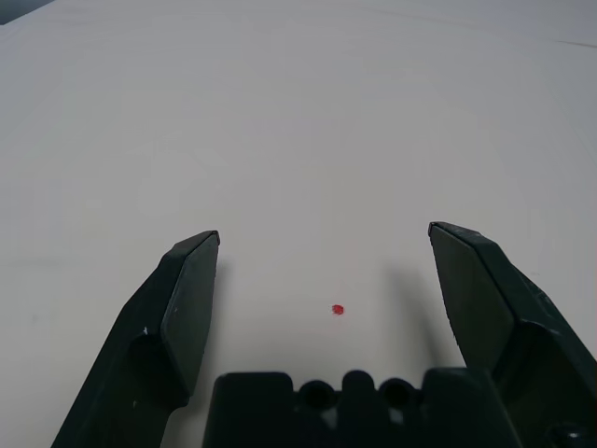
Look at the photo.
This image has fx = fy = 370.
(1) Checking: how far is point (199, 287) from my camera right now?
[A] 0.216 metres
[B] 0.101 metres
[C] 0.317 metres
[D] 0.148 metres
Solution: [B]
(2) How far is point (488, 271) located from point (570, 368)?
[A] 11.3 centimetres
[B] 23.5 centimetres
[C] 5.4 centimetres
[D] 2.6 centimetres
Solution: [D]
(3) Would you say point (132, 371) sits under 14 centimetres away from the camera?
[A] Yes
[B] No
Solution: [A]
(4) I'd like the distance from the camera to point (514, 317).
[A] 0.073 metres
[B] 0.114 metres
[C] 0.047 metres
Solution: [A]
